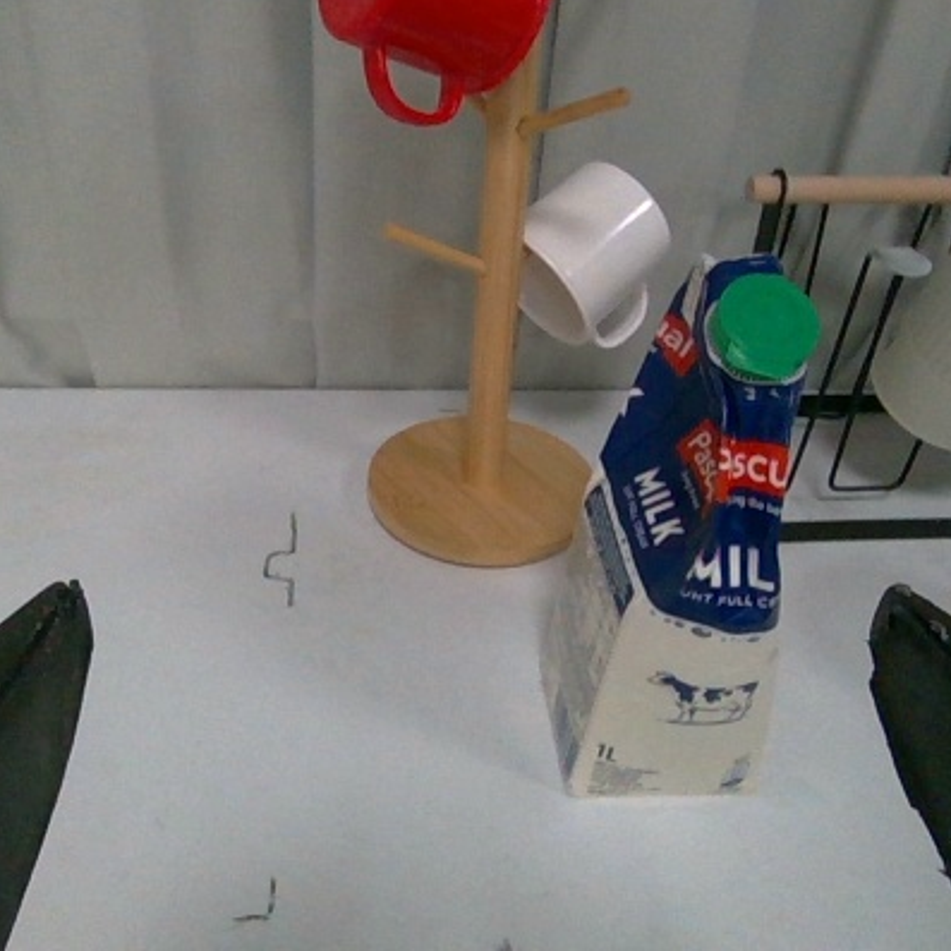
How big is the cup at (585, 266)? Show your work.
Physical span ≈ 8.8 cm
Endpoints: (561, 338), (618, 168)
Span in pixels = √((618 - 561)² + (338 - 168)²) = 179 px
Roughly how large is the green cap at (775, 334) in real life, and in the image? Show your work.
Physical span ≈ 2.8 cm
Endpoints: (722, 299), (807, 356)
Span in pixels = √((807 - 722)² + (356 - 299)²) = 102 px
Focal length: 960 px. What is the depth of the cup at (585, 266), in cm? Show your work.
Depth = focal length · physical span / span in pixels = 960 · 8.8 / 179 = 47.2 cm
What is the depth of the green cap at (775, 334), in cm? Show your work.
Depth = focal length · physical span / span in pixels = 960 · 2.8 / 102 = 26.4 cm
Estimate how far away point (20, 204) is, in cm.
52.8
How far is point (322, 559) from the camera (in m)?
0.484
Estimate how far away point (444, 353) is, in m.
0.600
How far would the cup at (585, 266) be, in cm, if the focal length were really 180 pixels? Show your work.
Depth = focal length · physical span / span in pixels = 180 · 8.8 / 179 = 8.8 cm
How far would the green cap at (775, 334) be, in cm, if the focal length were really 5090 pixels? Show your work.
Depth = focal length · physical span / span in pixels = 5090 · 2.8 / 102 = 139.7 cm
